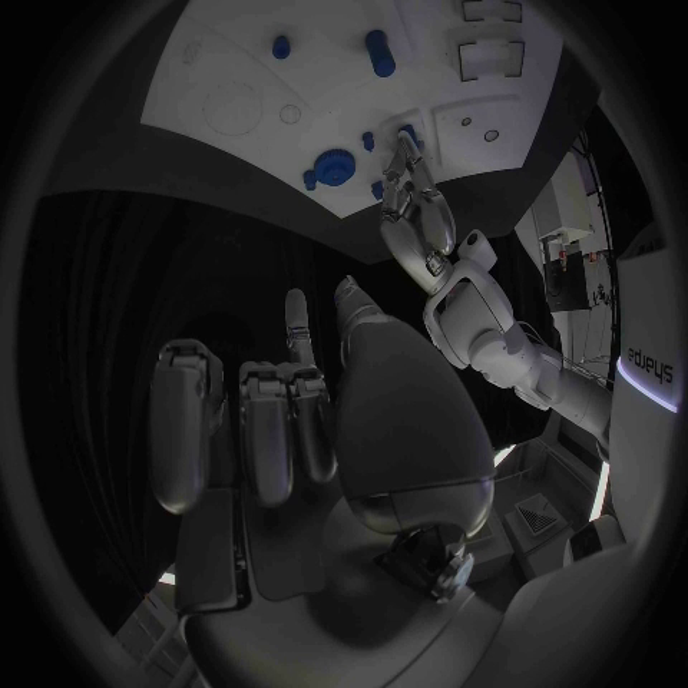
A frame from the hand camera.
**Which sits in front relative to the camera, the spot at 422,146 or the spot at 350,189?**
The spot at 422,146.

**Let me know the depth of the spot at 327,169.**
9.1 inches.

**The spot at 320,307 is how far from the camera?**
40.4 inches.

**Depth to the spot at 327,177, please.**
9.5 inches.

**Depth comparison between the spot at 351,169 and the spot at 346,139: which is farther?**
The spot at 351,169.

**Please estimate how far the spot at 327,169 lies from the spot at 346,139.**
1.8 inches.

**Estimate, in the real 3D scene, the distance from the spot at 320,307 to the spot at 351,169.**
31.3 inches.

